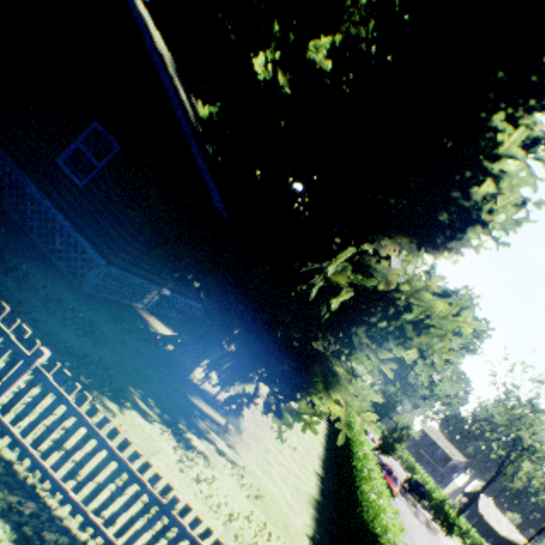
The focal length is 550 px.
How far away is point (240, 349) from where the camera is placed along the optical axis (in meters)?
13.9

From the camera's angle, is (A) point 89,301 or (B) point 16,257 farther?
(A) point 89,301

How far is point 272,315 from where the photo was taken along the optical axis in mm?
13158

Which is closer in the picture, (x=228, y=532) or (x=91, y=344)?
(x=228, y=532)

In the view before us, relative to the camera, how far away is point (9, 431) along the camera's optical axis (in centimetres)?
695

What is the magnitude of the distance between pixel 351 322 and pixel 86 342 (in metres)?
6.95

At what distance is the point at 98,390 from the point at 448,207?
1017cm

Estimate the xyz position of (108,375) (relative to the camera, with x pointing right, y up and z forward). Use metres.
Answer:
(-3.59, -2.35, 12.17)

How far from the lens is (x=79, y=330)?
1309 cm

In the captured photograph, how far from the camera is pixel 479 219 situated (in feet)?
47.9

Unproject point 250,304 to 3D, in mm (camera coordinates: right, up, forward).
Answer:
(-561, -993, 14974)

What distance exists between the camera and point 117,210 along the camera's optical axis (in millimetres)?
16128

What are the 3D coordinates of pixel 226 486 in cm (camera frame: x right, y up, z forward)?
(-109, -507, 1230)

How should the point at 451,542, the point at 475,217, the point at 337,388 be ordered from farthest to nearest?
the point at 451,542, the point at 337,388, the point at 475,217

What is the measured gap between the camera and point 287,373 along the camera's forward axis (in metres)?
14.5

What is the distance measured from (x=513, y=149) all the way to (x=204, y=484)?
10632 mm

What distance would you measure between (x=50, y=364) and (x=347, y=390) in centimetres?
1097

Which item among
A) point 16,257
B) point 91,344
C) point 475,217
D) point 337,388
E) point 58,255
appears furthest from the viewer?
point 337,388

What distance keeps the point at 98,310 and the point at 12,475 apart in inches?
370

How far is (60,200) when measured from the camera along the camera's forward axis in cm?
1636

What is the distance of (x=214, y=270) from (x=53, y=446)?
293 inches

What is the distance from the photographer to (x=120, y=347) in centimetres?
1456

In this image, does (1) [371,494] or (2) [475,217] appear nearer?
(2) [475,217]
